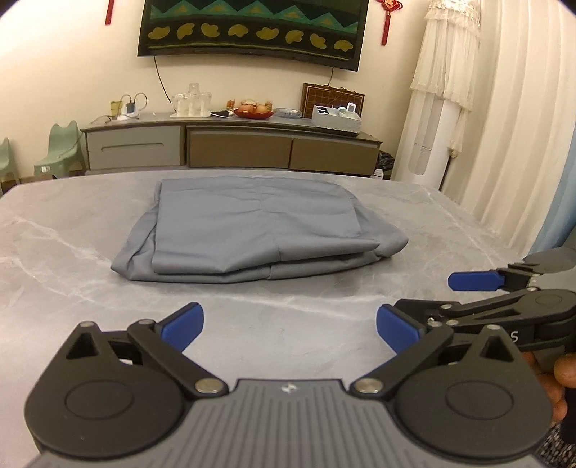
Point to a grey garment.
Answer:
[252,230]

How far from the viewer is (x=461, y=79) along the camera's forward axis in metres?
1.165

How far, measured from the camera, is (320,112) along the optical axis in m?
1.345

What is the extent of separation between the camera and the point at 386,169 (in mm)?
1773

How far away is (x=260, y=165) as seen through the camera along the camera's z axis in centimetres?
141.5

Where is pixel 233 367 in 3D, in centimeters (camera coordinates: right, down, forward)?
(-4.6, 10.1, 20.5)

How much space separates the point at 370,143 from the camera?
4.790 ft

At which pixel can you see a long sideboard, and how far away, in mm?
(230, 144), 1323 mm

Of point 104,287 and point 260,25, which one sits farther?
point 260,25

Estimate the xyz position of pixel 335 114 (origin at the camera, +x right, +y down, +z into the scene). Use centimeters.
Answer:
(25.5, -72.0, 133.6)

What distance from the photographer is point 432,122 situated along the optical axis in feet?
4.600

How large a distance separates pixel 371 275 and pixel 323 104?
1.566 m

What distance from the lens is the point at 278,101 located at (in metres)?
1.551

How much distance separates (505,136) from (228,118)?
1.650m

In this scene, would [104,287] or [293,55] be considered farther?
[293,55]

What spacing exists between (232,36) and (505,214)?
6.377 ft

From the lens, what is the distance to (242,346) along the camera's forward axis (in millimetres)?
224

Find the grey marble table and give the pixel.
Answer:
(54, 259)

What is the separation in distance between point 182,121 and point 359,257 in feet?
4.239
